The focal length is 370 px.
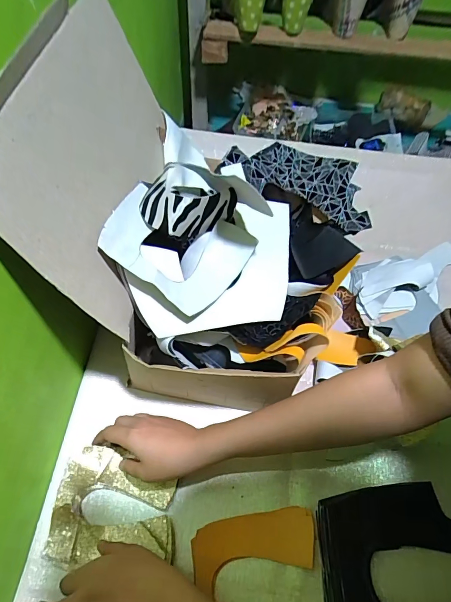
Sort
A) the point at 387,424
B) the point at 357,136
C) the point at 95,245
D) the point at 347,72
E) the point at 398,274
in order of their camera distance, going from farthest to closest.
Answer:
the point at 347,72, the point at 357,136, the point at 398,274, the point at 95,245, the point at 387,424

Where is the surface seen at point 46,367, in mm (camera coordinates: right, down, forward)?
(-189, 74, 379)

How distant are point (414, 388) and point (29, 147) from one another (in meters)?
0.372

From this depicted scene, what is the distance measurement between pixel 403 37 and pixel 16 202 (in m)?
0.787

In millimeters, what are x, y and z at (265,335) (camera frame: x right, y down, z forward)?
(45, 43, 407)

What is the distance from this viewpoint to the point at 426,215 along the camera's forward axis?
0.757 meters

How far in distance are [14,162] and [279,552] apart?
0.429m

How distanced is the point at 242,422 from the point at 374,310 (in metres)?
0.302

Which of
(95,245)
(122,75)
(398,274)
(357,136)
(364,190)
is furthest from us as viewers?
(357,136)

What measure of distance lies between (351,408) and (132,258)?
0.850ft

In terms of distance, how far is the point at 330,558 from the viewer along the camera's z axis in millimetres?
343

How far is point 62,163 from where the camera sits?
0.350m

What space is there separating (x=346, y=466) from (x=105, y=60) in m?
0.521

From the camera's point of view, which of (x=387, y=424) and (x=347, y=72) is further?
(x=347, y=72)

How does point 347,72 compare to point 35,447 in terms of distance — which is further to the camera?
point 347,72

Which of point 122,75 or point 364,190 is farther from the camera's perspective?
point 364,190

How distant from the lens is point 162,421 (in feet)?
1.231

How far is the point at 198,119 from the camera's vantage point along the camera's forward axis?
3.447 ft

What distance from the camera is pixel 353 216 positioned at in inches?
18.80

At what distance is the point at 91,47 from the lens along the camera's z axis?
1.367ft

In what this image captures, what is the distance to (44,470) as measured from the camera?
367 millimetres

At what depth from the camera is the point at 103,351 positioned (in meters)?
0.470

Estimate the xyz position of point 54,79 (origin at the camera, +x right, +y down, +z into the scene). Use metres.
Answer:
(-0.151, -0.188, 0.366)
